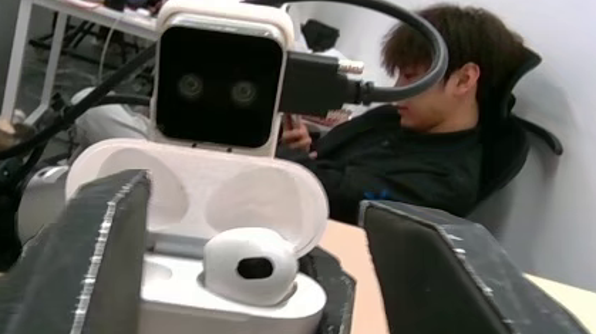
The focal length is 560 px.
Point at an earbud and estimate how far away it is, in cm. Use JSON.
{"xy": [249, 262], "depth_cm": 11.6}
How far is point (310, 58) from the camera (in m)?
0.19
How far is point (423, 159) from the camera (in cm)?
103.4
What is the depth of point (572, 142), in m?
0.99
